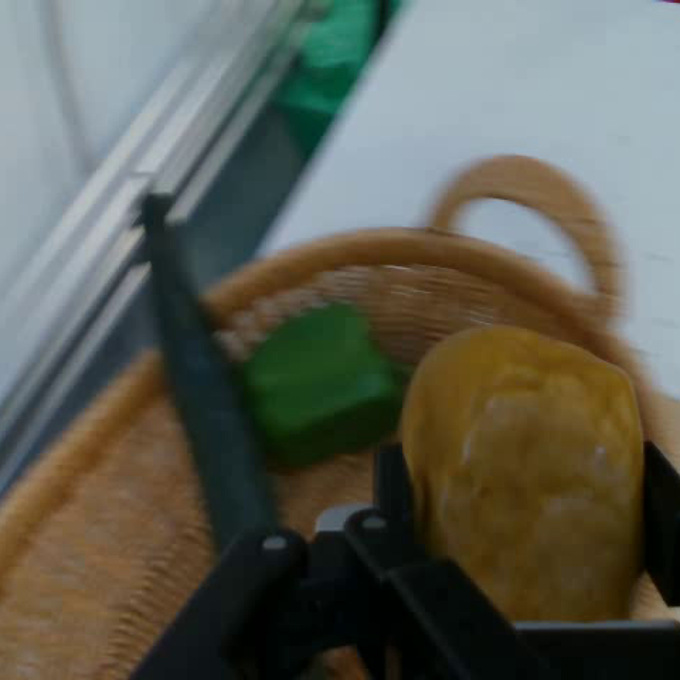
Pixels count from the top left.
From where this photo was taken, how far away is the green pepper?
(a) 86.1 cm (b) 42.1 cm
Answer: (b)
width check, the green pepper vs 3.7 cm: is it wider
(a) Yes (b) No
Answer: (a)
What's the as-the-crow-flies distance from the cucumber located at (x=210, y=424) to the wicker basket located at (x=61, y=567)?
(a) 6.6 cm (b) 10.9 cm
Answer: (b)
